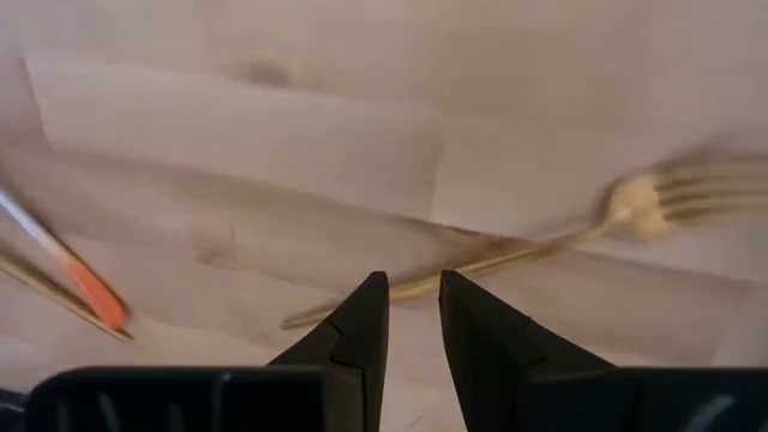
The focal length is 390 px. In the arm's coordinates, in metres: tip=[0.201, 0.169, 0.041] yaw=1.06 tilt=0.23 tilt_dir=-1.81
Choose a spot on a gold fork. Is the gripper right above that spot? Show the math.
Gold fork: at (697, 190)
Spot straight below the gripper: (437, 210)
Error right in the picture: about 0.088 m
Error up in the picture: about 0.016 m
Picture right, in the arm's axes = (cos(yaw), sin(yaw)) = (cos(1.06), sin(1.06)) = (0.489, 0.872)
Picture up, in the arm's axes = (-sin(yaw), cos(yaw)) = (-0.872, 0.489)
Move = error right * picture right + error up * picture up = 0.088 * (0.489, 0.872) + 0.016 * (-0.872, 0.489) = (0.029, 0.085) m
Goal = tip + move = (0.201, 0.169) + (0.029, 0.085) = (0.230, 0.254) m
Distance to move = sqrt(0.029^2 + 0.085^2) = 0.090 m
Lined up (within 0.02 m)? 0.090 >= 0.02, so no
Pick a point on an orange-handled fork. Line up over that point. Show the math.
Orange-handled fork: at (105, 304)
Spot straight below the gripper: (437, 210)
Error right in the picture: about -0.186 m
Error up in the picture: about -0.077 m
Picture right, in the arm's axes = (cos(yaw), sin(yaw)) = (cos(1.06), sin(1.06)) = (0.489, 0.872)
Picture up, in the arm's axes = (-sin(yaw), cos(yaw)) = (-0.872, 0.489)
Move = error right * picture right + error up * picture up = -0.186 * (0.489, 0.872) + (-0.077) * (-0.872, 0.489) = (-0.024, -0.200) m
Goal = tip + move = (0.201, 0.169) + (-0.024, -0.200) = (0.177, -0.031) m
Distance to move = sqrt((-0.024)^2 + (-0.200)^2) = 0.201 m
Lined up already (within 0.02 m)? 0.201 >= 0.02, so no
